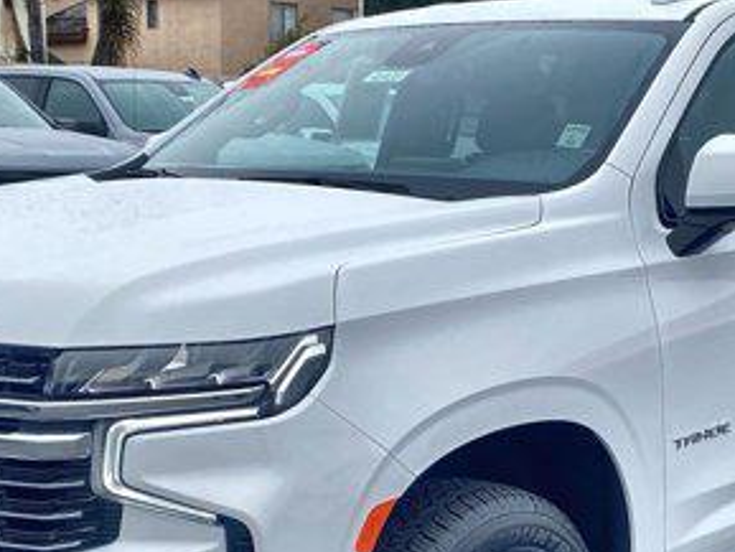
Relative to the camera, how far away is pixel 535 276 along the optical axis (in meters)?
3.59

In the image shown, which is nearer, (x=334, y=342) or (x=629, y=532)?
(x=334, y=342)

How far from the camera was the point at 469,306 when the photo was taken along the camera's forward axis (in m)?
3.43

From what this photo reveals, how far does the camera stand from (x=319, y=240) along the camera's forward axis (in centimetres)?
334

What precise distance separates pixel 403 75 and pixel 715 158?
3.47 ft

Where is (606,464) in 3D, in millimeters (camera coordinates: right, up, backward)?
(540, -424, -3772)

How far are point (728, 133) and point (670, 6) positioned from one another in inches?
16.4

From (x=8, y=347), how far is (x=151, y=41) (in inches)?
1826

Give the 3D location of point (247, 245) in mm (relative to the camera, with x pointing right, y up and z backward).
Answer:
(-231, 58, -3281)

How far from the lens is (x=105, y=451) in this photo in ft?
9.86

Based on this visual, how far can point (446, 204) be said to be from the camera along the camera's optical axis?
146 inches

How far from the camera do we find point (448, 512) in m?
3.39

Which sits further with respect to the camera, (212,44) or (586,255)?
(212,44)

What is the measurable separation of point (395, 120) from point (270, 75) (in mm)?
826

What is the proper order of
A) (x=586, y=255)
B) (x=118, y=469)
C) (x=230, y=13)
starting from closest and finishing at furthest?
(x=118, y=469) → (x=586, y=255) → (x=230, y=13)

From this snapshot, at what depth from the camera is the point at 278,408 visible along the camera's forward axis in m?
3.06

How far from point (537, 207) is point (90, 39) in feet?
147

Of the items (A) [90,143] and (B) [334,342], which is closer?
(B) [334,342]

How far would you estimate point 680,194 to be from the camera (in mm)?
4041

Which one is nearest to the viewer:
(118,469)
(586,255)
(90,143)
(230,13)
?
(118,469)

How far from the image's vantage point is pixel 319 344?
3136 millimetres

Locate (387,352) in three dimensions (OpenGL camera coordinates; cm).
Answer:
(4, -15, -324)

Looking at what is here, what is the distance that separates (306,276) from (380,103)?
4.72ft
